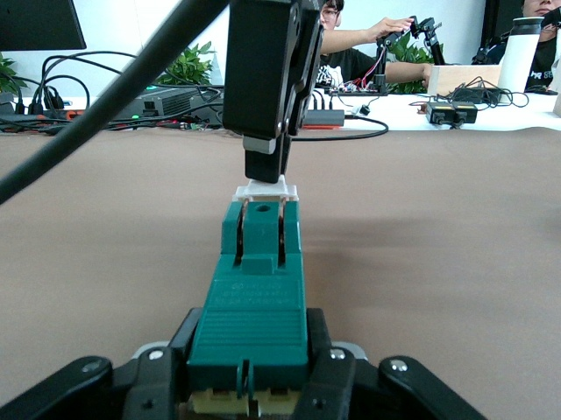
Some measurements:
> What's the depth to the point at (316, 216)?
29.2cm
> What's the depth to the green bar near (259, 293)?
14.9cm
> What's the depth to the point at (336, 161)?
43.7cm
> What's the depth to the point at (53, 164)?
12.5cm
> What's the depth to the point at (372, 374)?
11.2cm
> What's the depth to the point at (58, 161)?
12.3cm
